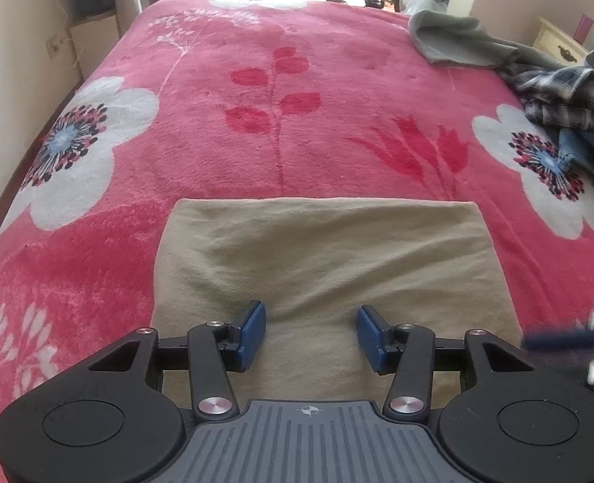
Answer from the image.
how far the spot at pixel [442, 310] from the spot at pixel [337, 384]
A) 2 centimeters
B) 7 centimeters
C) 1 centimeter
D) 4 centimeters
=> B
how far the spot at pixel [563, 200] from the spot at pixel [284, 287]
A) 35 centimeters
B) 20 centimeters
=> A
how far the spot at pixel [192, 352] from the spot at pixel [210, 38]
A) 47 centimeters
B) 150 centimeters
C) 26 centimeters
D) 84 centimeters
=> A
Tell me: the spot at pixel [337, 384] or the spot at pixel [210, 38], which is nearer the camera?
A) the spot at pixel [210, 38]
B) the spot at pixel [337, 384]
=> B
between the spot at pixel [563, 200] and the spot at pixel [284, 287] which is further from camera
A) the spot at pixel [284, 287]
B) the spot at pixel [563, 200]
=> B
